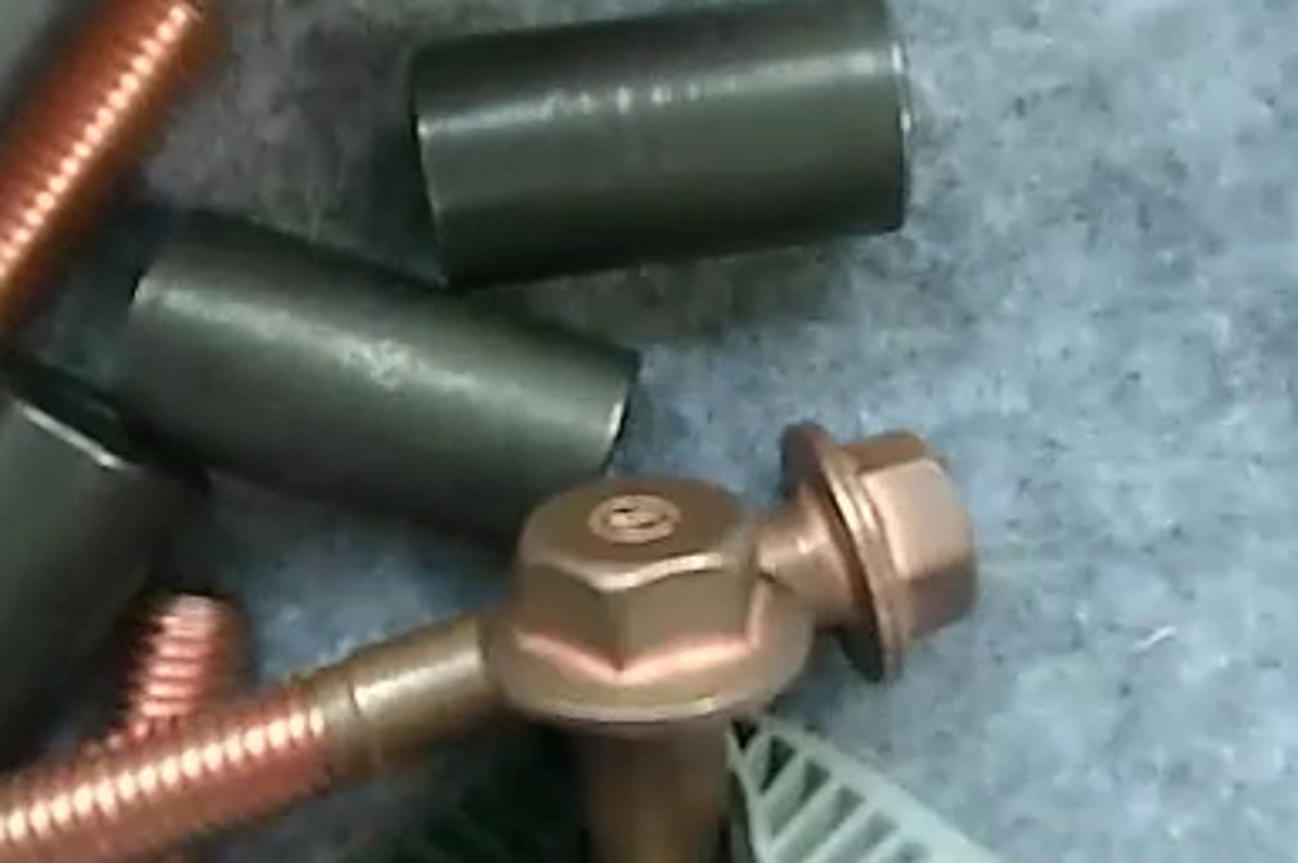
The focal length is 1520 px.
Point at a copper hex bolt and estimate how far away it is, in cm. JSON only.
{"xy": [659, 615], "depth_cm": 9.4}
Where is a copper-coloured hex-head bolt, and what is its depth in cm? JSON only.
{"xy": [82, 817], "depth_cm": 10.6}
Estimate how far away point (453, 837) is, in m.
0.11
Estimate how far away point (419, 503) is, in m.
0.11
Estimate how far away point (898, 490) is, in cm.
11.2
